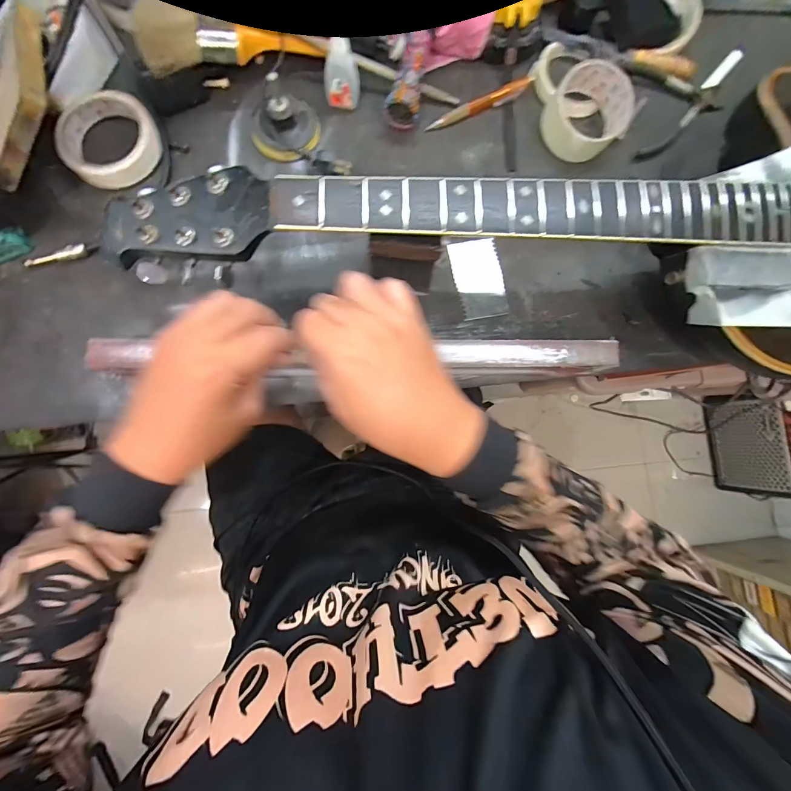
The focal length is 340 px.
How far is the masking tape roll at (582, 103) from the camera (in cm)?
38.4
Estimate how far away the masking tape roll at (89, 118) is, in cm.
35.7
